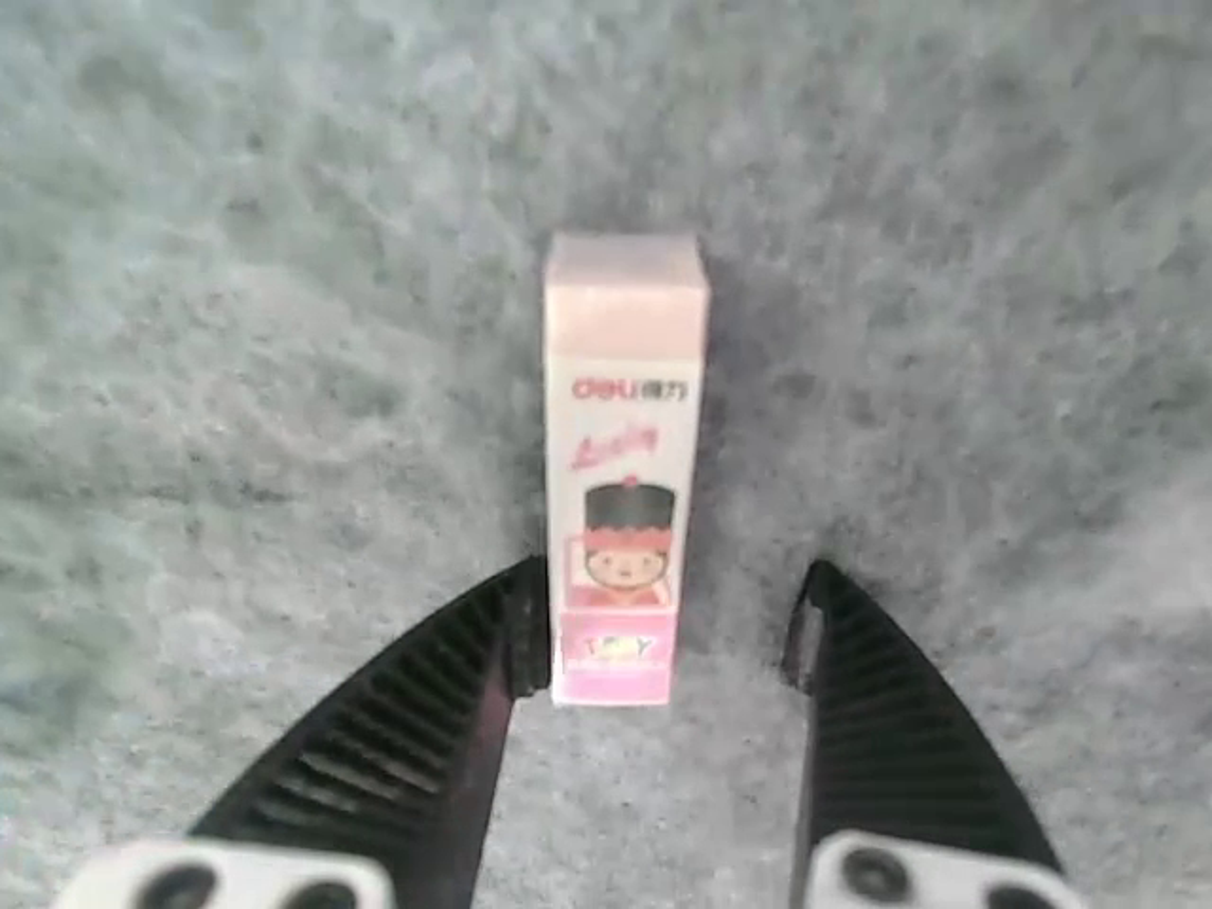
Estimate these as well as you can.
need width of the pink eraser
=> 1.5 cm.
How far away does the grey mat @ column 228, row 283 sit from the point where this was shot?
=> 9.9 cm.
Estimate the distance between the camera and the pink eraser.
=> 8.9 cm.
